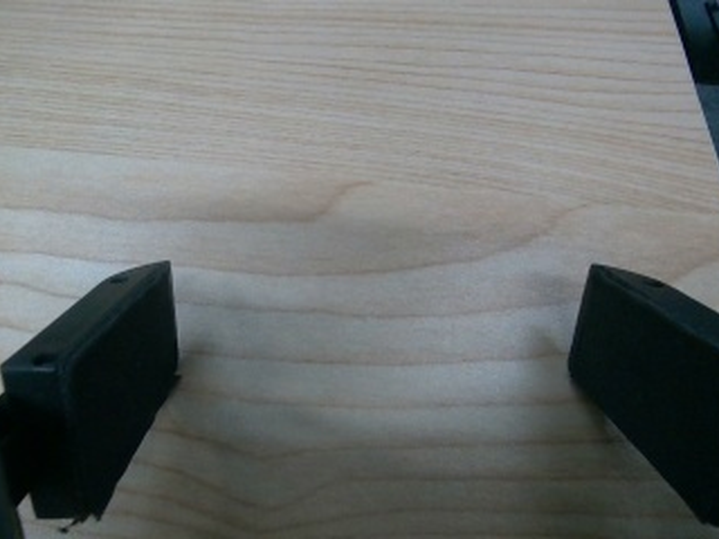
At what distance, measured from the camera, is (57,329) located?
0.06 meters

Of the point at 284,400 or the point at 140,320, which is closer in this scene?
the point at 140,320

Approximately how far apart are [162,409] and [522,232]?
0.09 m

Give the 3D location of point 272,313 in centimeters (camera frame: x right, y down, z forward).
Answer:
(-1.9, 1.0, 10.6)

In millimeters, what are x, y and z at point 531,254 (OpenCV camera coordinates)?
(40, -3, 117)

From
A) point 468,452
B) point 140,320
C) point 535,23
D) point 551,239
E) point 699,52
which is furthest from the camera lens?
point 699,52

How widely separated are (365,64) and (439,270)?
7.0cm

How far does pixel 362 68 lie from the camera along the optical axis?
0.468 feet

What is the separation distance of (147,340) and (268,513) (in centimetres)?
3.9

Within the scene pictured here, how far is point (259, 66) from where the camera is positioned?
14.1 cm

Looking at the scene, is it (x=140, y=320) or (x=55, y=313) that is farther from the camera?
(x=55, y=313)

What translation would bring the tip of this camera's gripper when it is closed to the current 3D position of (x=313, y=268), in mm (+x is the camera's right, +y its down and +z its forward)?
(-11, -7, -1)

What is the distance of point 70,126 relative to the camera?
0.416 feet

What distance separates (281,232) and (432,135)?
0.05m

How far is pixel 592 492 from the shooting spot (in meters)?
0.09

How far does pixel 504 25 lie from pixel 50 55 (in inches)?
5.47

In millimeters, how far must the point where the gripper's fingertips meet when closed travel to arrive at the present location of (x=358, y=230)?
16

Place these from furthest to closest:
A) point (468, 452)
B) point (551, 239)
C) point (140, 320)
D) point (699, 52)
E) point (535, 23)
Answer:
point (699, 52)
point (535, 23)
point (551, 239)
point (468, 452)
point (140, 320)

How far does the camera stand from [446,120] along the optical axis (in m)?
0.14

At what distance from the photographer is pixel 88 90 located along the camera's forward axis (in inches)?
5.25

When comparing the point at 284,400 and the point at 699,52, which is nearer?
the point at 284,400

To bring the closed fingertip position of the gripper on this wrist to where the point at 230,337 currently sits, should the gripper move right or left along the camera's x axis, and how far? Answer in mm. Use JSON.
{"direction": "left", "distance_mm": 28}

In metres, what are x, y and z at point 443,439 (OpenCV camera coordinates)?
(0.016, 0.033, 0.096)

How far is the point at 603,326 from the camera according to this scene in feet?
0.28

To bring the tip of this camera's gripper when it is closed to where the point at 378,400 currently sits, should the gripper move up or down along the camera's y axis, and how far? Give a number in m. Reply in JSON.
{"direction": "down", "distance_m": 0.020}

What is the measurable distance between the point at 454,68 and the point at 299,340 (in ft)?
0.31

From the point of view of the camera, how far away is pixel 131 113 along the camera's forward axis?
0.13 meters
